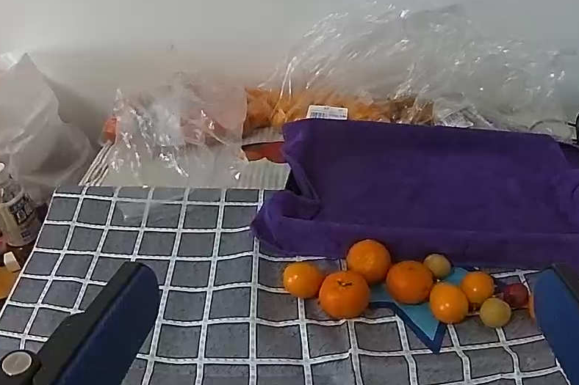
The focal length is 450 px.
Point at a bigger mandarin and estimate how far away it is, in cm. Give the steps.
Pixel: (368, 258)
Endpoints: (351, 246), (387, 272)
Size in the image = √((387 − 351)² + (272 − 246)²) = 44 px
Physical size ≈ 4.0 cm
Distance = focal length × physical size ÷ size in the image = 450 × 4.0 ÷ 44 = 40.9 cm
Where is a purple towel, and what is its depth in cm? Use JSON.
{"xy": [486, 199], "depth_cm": 49.5}
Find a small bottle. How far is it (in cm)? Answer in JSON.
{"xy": [13, 209], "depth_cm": 47.0}
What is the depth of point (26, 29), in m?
0.616
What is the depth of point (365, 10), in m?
0.630
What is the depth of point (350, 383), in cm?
30.1
